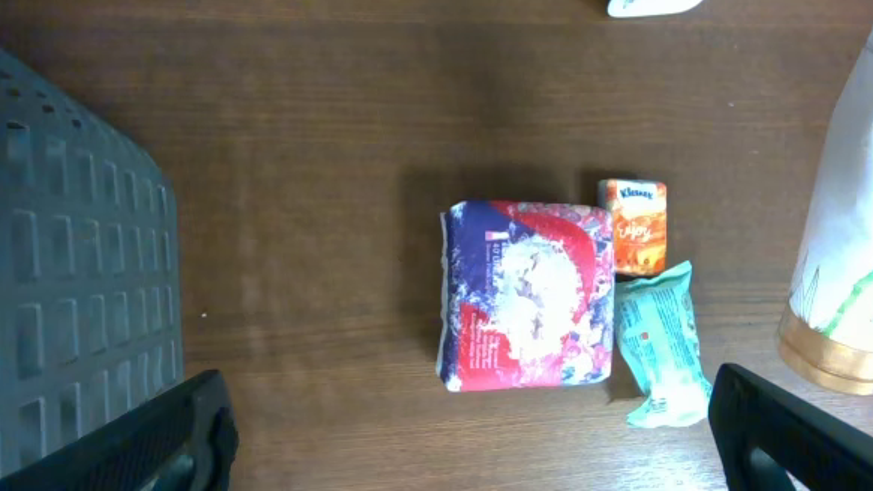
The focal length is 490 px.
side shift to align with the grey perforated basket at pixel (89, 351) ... Left by 7.4 inches.
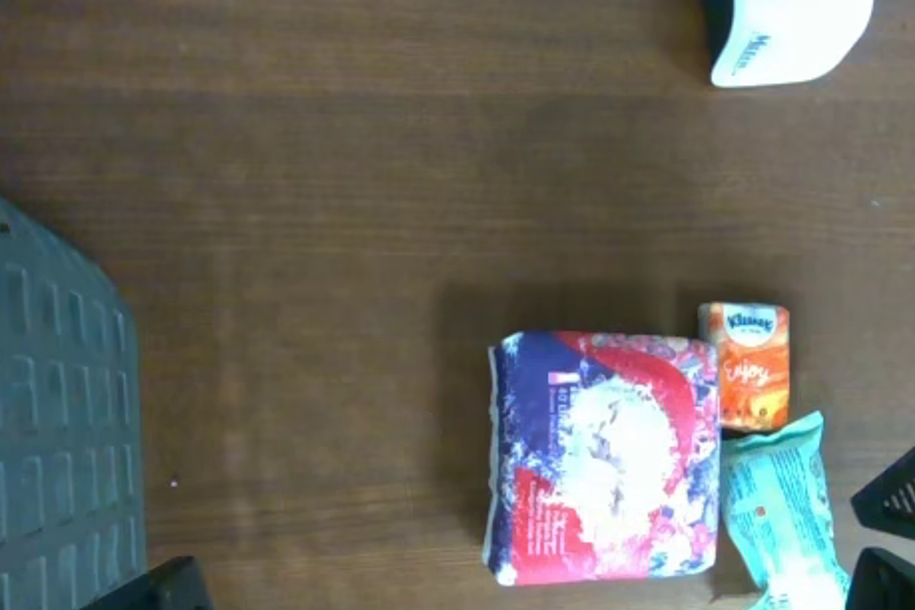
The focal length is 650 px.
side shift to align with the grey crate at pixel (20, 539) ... Left by 7.2 inches.
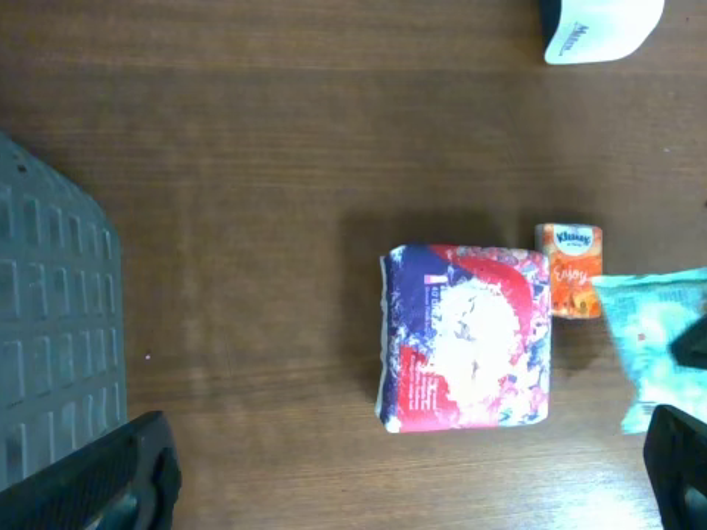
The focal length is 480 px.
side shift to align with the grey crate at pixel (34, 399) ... Left by 7.2 inches.
